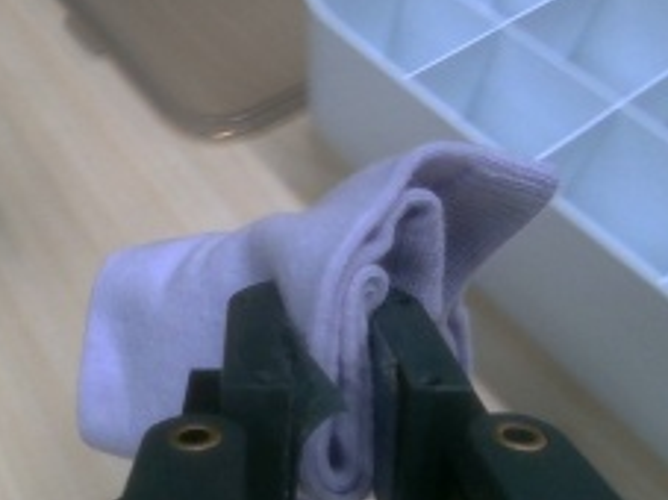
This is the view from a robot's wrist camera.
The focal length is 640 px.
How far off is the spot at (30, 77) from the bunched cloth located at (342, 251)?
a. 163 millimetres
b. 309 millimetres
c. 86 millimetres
b
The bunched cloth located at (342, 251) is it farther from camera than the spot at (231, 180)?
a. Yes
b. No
b
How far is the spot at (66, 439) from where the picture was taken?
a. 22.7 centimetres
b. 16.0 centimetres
a
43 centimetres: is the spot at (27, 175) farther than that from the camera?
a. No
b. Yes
a
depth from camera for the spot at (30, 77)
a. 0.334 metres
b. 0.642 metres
a
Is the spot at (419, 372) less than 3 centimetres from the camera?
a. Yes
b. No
b
